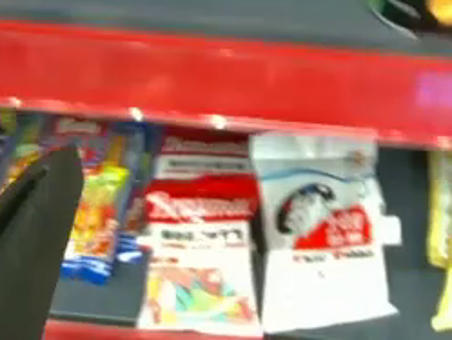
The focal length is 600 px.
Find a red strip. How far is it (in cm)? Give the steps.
Pixel: (200, 80)
Endpoints: (259, 128), (266, 43)
Size in pixels = √((266 − 259)² + (128 − 43)²) = 85 px
Actual size ≈ 3.9 cm
Distance from the camera = focal length × actual size / size in pixels = 600 × 3.9 / 85 = 27.5 cm
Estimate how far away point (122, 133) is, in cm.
70.1
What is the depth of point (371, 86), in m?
0.26
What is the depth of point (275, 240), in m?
0.64
